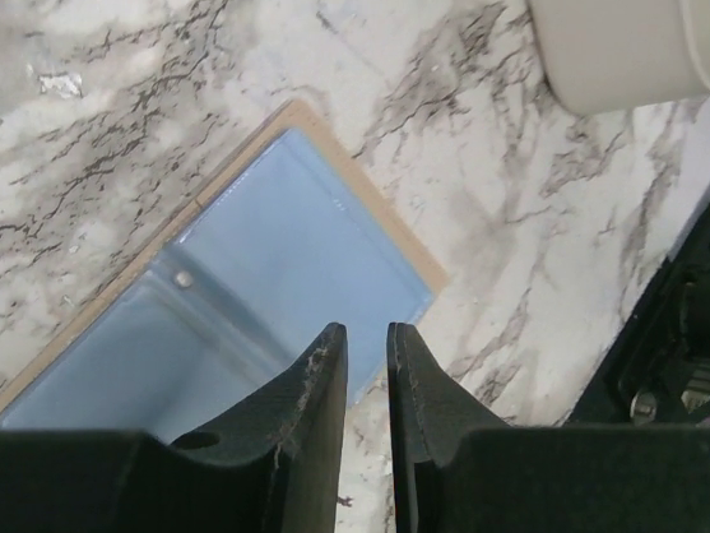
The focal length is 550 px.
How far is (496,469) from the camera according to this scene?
3.2cm

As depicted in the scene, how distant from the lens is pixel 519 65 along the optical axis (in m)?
0.282

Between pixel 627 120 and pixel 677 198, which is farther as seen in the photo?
pixel 677 198

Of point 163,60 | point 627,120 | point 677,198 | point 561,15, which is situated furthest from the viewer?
point 677,198

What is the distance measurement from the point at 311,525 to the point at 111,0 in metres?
0.172

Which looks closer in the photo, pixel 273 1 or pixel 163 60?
pixel 163 60

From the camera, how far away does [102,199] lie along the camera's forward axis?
0.179 metres

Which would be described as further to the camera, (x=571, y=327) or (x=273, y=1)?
(x=571, y=327)

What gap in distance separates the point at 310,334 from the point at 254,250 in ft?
0.125

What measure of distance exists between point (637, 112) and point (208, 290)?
11.85 inches

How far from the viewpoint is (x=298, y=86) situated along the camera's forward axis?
0.704 feet

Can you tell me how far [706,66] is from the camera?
0.285 m

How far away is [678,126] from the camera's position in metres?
0.376

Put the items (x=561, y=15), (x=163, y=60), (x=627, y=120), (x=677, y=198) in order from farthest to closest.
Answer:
(x=677, y=198), (x=627, y=120), (x=561, y=15), (x=163, y=60)

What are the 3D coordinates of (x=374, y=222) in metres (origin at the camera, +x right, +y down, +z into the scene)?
(0.008, -0.018, 0.227)

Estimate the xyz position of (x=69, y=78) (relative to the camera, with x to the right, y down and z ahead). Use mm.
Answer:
(-86, -57, 173)

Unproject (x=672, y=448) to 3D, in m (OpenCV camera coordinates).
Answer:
(0.019, 0.011, 0.032)

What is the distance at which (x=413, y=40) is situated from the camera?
244 mm

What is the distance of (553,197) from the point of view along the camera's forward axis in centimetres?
30.0

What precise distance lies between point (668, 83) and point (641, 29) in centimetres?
2.7

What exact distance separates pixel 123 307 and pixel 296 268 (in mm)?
60

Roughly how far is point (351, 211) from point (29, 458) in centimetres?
19.0

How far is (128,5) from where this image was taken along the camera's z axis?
0.181 meters
